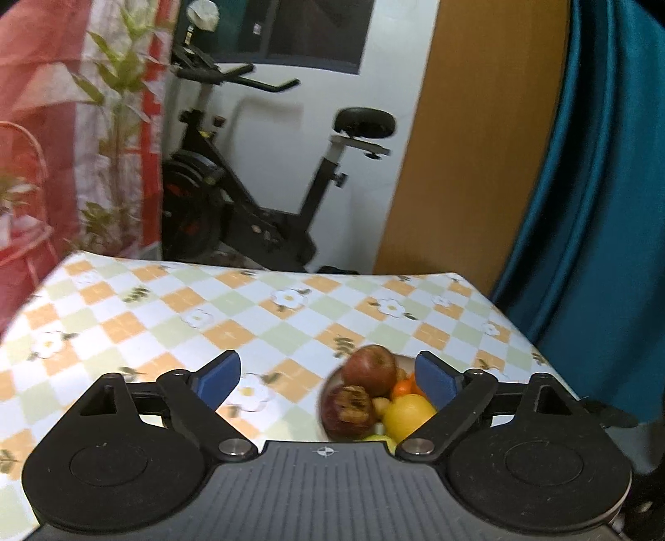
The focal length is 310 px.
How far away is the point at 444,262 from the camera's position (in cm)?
71.2

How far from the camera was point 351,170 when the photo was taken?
4.098 ft

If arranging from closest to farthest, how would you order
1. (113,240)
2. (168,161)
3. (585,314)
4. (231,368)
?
1. (231,368)
2. (585,314)
3. (113,240)
4. (168,161)

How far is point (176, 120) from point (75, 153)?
747mm

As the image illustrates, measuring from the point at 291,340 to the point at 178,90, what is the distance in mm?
1480

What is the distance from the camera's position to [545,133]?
0.500 metres

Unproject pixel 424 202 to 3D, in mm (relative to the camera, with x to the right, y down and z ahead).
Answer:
(221, -177, 661)

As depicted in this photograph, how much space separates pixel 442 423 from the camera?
6.8cm

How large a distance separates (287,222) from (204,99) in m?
0.595

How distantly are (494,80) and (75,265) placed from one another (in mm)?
921

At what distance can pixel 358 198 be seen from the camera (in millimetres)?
1302

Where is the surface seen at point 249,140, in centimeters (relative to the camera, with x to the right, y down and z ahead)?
(-35.2, -64.4, 128.8)

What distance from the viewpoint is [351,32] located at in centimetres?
103.8

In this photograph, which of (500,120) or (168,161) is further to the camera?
(168,161)

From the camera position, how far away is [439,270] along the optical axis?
2.385 feet

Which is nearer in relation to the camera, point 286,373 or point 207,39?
point 286,373

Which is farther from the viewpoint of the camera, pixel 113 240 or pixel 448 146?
pixel 113 240

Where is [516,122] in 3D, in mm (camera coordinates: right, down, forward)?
(409, -341, 511)

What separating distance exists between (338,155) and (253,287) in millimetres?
644

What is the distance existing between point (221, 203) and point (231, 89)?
22.80 inches

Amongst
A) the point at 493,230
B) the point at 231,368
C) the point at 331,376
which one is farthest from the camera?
the point at 493,230

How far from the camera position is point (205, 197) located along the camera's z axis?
3.650 feet

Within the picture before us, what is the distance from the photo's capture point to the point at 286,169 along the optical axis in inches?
51.37
